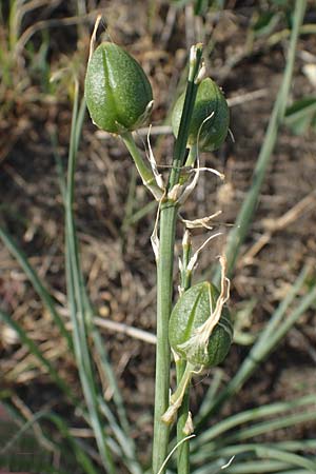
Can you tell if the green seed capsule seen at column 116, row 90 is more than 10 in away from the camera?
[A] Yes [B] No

B

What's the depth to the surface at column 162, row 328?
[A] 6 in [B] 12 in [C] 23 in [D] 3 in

A

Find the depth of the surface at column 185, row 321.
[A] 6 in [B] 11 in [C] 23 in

A

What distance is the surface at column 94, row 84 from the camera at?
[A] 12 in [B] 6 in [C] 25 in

B

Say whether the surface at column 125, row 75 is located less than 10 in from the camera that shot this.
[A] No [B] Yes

B

